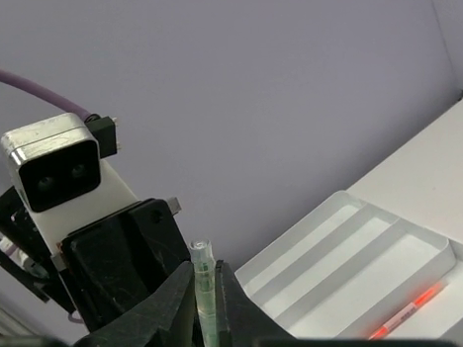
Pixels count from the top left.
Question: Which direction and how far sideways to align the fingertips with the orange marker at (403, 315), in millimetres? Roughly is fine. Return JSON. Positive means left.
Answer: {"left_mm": -239}

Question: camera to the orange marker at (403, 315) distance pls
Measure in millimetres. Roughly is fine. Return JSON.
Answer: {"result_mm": 491}

